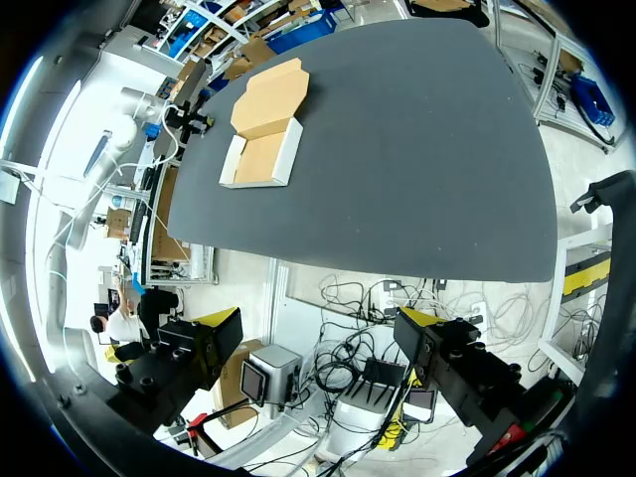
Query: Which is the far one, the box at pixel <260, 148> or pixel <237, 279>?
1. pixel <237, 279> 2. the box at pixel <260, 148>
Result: 1. pixel <237, 279>
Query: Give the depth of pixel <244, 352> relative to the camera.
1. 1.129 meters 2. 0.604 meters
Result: 1. 1.129 meters
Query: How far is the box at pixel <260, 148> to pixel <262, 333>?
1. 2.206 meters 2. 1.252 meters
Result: 2. 1.252 meters
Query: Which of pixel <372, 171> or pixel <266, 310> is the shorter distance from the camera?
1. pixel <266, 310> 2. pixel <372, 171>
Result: 2. pixel <372, 171>
